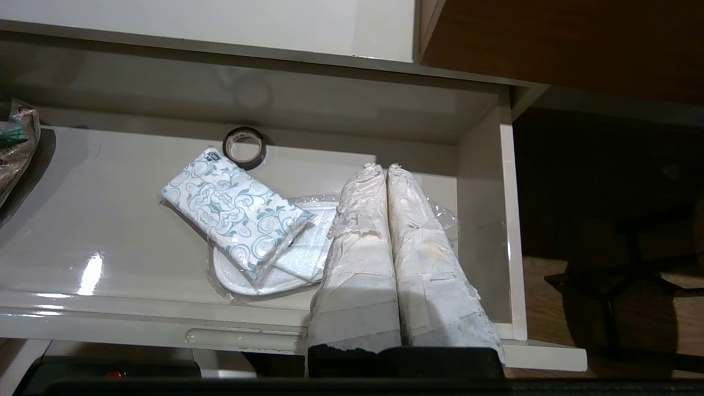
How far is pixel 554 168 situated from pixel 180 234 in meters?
1.018

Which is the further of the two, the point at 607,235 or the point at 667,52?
the point at 607,235

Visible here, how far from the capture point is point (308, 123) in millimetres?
536

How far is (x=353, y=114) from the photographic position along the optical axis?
0.498 m

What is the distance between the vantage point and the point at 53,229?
488 millimetres

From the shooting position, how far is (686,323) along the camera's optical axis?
100.9 centimetres

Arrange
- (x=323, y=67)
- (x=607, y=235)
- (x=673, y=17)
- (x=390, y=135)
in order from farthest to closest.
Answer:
(x=607, y=235), (x=390, y=135), (x=323, y=67), (x=673, y=17)

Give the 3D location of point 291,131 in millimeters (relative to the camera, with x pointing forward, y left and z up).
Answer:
(561, 104, 110)

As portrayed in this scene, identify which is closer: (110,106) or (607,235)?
(110,106)

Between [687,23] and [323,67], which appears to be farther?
[323,67]

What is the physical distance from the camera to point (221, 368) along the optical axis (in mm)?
580

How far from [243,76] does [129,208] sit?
0.870 feet

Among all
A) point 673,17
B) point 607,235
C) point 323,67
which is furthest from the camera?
point 607,235

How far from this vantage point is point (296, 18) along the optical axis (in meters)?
0.376

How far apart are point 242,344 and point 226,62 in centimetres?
30.0

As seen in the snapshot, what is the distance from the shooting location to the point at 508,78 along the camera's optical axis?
0.376m

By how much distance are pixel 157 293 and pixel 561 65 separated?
1.834ft

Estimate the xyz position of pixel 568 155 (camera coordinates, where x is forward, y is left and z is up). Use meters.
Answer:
(1.071, -0.645, 0.135)

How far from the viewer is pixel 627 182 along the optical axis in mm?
1070

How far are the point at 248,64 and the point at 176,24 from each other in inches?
3.13

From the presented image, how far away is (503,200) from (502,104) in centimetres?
12.0

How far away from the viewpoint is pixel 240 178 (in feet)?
1.579

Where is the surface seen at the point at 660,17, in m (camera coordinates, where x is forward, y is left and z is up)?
(0.279, -0.242, 0.146)
